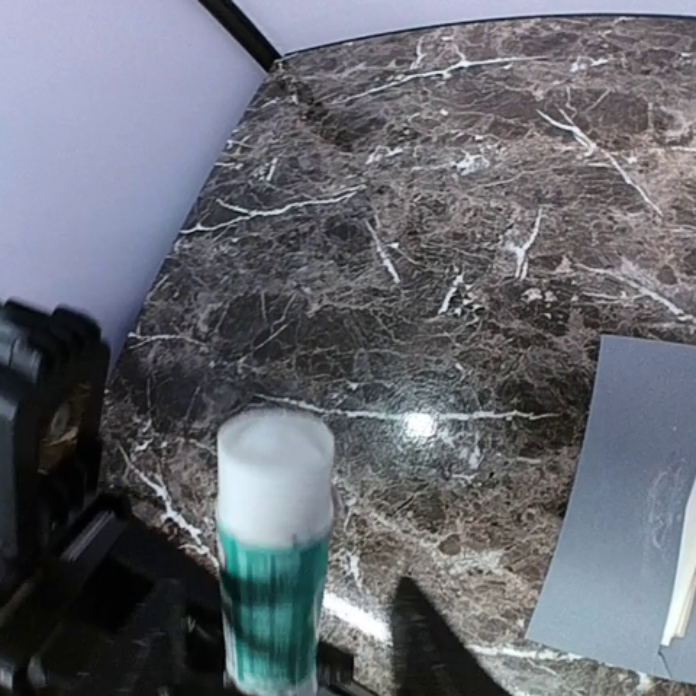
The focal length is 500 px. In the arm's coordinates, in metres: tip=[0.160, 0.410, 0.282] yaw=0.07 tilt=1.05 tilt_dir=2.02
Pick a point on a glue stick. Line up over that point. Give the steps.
Glue stick: pixel (274, 511)
Going straight down, the gripper lands at: (287, 600)
Offset right in the image ≈ 0.011 m (as if seen from straight overhead; perspective puts the point's pixel left of the landing spot)
Offset up in the image ≈ 0.016 m
Image right, in the arm's axes = (cos(yaw), sin(yaw)) = (cos(0.07), sin(0.07)) = (0.998, 0.070)
Image up, in the arm's axes = (-sin(yaw), cos(yaw)) = (-0.070, 0.998)
Move = offset right * image right + offset up * image up = 0.011 * (0.998, 0.070) + 0.016 * (-0.070, 0.998) = (0.010, 0.017) m
New position = tip + move = (0.160, 0.410) + (0.010, 0.017) = (0.170, 0.427) m
Length of the move = sqrt(0.010^2 + 0.017^2) = 0.01972 m
Already lined up (within 0.02 m)? 0.01972 < 0.02, so yes
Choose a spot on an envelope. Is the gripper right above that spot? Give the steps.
Envelope: pixel (664, 398)
Going straight down, the gripper lands at: (287, 600)
Offset right in the image ≈ 0.132 m
Offset up in the image ≈ 0.097 m
Image right, in the arm's axes = (cos(yaw), sin(yaw)) = (cos(0.07), sin(0.07)) = (0.998, 0.070)
Image up, in the arm's axes = (-sin(yaw), cos(yaw)) = (-0.070, 0.998)
Move = offset right * image right + offset up * image up = 0.132 * (0.998, 0.070) + 0.097 * (-0.070, 0.998) = (0.125, 0.106) m
New position = tip + move = (0.160, 0.410) + (0.125, 0.106) = (0.285, 0.516) m
Length of the move = sqrt(0.125^2 + 0.106^2) = 0.164 m
Lined up (within 0.02 m)? 0.164 >= 0.02, so no
